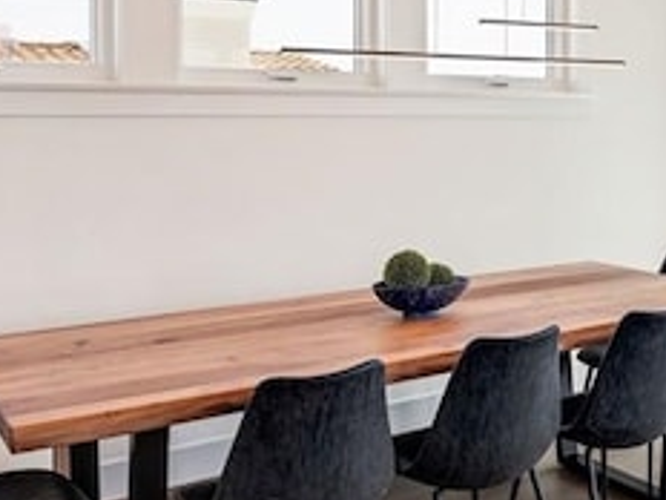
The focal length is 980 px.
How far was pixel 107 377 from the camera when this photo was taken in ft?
8.23

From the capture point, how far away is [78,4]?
3655 millimetres

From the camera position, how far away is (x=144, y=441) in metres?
2.45

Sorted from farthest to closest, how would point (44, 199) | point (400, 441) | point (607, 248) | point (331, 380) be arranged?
point (607, 248) → point (44, 199) → point (400, 441) → point (331, 380)

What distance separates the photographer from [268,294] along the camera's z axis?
395 cm

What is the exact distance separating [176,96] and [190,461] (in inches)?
53.8

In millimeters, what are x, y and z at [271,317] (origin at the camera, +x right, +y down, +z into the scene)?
(-172, 201, 3182)

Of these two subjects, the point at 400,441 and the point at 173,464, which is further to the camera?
the point at 173,464

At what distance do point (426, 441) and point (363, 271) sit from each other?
1.56m

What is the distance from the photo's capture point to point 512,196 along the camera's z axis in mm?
4434

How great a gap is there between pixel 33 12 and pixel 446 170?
173 centimetres

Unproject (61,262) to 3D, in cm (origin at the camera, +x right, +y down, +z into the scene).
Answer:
(-89, 3, 361)

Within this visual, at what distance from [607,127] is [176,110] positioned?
216 centimetres

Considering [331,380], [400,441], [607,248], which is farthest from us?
[607,248]

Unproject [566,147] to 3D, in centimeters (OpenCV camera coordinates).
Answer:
(113, -49, 458)

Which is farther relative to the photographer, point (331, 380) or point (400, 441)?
point (400, 441)

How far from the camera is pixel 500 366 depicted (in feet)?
8.13

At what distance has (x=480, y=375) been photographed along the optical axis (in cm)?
248

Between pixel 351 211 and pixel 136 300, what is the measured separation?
891 millimetres

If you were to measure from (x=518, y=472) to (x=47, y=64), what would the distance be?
213 cm

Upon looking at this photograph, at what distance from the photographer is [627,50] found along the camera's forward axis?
4736 mm

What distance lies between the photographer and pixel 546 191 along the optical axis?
178 inches
